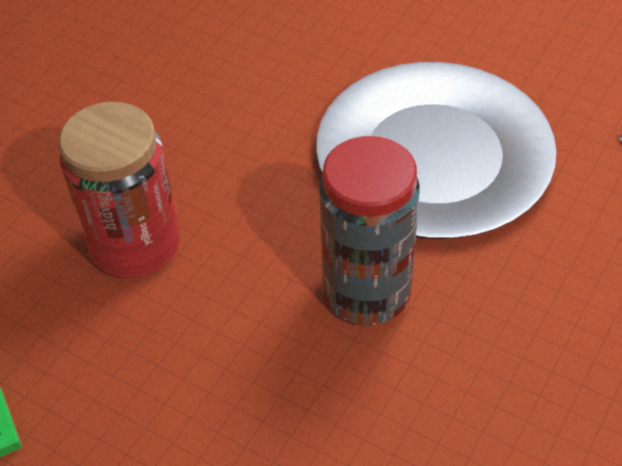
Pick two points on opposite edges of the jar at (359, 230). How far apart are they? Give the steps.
Real size ≈ 6.7 cm
Endpoints: (321, 230), (416, 230)
Size in the image = 416 − 321 = 95 px
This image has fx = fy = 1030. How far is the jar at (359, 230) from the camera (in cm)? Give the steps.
Depth = focal length × real size ÷ size in the image = 1030 × 6.7 ÷ 95 = 72.6 cm
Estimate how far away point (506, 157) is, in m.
0.895
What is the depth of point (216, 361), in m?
0.783
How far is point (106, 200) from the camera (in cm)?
75.0
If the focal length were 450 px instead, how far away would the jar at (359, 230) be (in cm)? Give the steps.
Depth = focal length × real size ÷ size in the image = 450 × 6.7 ÷ 95 = 31.7 cm
